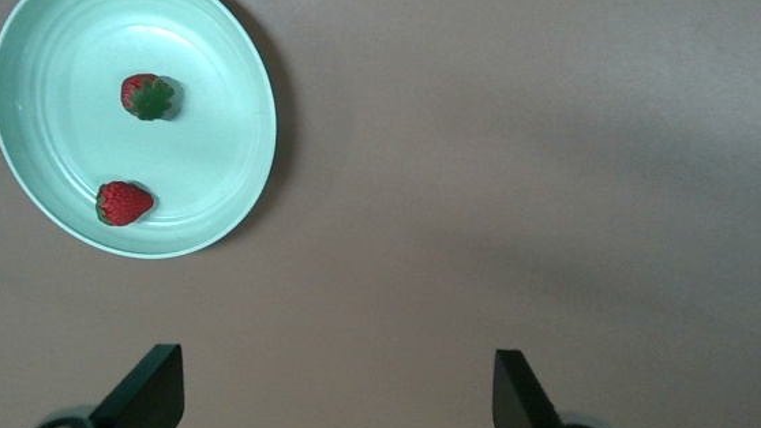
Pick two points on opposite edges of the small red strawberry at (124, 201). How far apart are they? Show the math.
Actual size ≈ 3.0 cm
Edge pixels: (124, 181), (124, 224)
Size in the image = 224 - 181 = 43 px
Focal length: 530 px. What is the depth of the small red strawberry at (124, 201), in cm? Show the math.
Distance = focal length × actual size / size in the image = 530 × 3.0 / 43 = 37.0 cm
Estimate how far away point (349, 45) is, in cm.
34.5
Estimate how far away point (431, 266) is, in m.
0.378
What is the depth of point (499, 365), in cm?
14.2
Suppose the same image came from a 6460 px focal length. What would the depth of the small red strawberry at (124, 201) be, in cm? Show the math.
Distance = focal length × actual size / size in the image = 6460 × 3.0 / 43 = 450.7 cm
